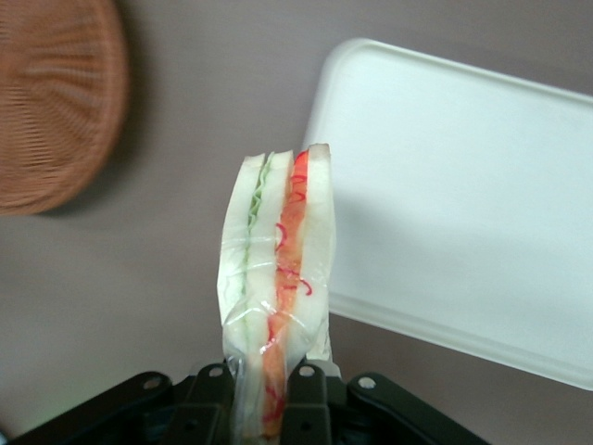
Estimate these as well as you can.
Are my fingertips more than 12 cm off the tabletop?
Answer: Yes
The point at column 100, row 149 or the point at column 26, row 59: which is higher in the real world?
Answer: point at column 100, row 149
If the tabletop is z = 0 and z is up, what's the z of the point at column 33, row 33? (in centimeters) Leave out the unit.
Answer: 1.8
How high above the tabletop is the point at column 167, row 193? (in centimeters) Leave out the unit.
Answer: 0.0
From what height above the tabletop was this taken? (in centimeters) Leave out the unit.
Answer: 36.5
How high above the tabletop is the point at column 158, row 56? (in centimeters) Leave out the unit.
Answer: 0.0
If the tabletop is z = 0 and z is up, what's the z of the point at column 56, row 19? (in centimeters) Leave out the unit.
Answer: 1.9
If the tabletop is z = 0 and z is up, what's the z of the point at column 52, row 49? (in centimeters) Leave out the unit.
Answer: 1.9
